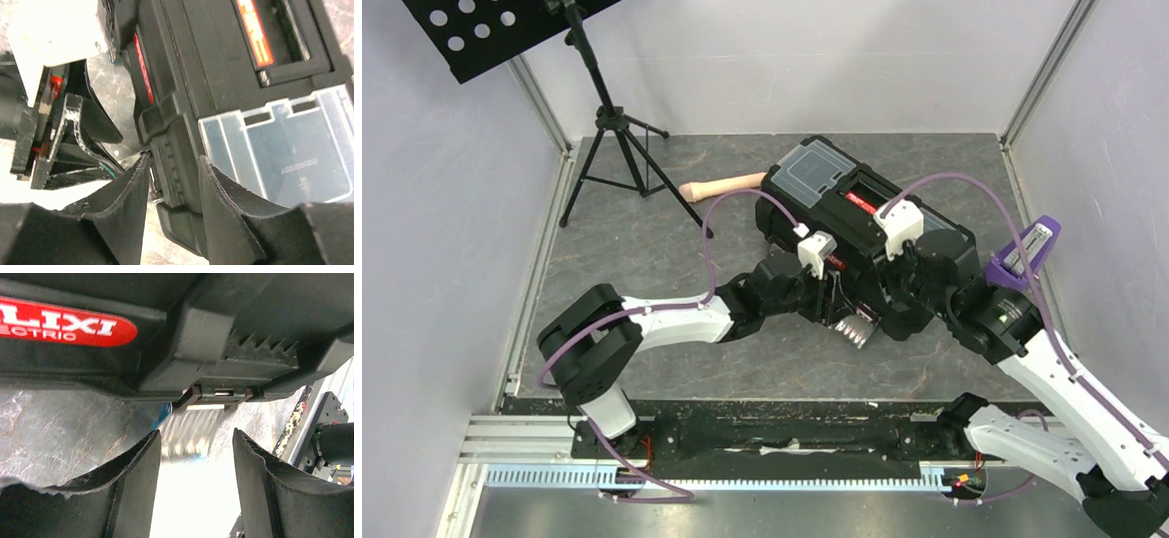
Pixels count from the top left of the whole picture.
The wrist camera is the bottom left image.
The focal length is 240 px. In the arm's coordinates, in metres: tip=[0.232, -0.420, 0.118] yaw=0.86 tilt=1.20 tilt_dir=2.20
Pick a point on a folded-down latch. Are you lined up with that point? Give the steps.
Folded-down latch: pixel (186, 447)
Going straight down, the gripper lands at: (144, 447)
Gap right in the image ~ 0.048 m
Gap up in the image ~ 0.003 m
Image right, in the arm's axes = (cos(yaw), sin(yaw)) = (cos(0.86), sin(0.86)) = (0.652, 0.758)
Image up, in the arm's axes = (-sin(yaw), cos(yaw)) = (-0.758, 0.652)
Move = gap right * image right + gap up * image up = 0.048 * (0.652, 0.758) + 0.003 * (-0.758, 0.652) = (0.029, 0.038) m
New position = tip + move = (0.232, -0.420) + (0.029, 0.038) = (0.261, -0.382) m
Length of the move = sqrt(0.029**2 + 0.038**2) = 0.048 m
Lined up (within 0.02 m)? 0.048 >= 0.02, so no
